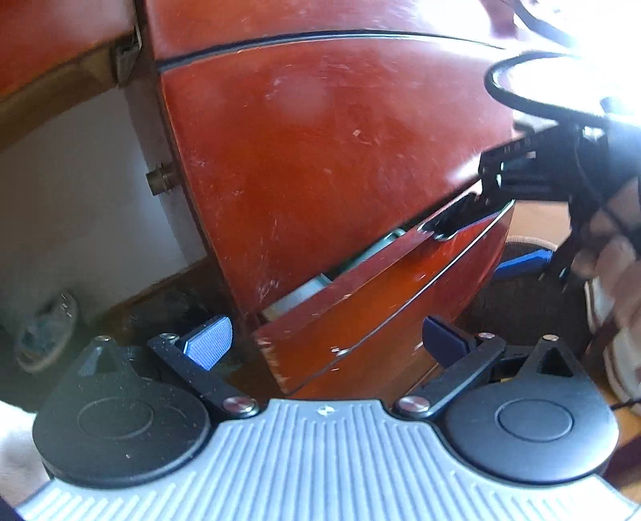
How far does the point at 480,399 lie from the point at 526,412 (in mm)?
13

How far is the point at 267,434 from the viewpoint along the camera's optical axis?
5.5cm

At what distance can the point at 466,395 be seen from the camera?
0.063 meters

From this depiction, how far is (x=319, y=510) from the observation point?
0.037m

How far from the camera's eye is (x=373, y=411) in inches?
2.44

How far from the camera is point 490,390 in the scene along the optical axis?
62mm

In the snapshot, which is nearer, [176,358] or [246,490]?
[246,490]

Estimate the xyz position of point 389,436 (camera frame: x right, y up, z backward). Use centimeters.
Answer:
(1.3, -3.5, -5.4)

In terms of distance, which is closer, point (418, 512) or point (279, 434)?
point (418, 512)

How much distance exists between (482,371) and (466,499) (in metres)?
0.047

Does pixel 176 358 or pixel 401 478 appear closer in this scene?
pixel 401 478

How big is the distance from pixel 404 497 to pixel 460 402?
30 millimetres

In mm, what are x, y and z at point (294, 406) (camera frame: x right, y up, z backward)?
(-7, -33, -64)

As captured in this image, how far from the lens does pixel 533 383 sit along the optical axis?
0.199 ft

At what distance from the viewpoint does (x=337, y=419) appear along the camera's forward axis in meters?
0.060

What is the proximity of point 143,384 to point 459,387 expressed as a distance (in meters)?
0.083

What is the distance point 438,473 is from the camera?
1.67 inches
